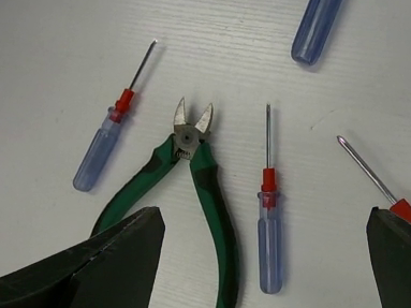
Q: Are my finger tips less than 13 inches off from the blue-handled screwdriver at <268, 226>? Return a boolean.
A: True
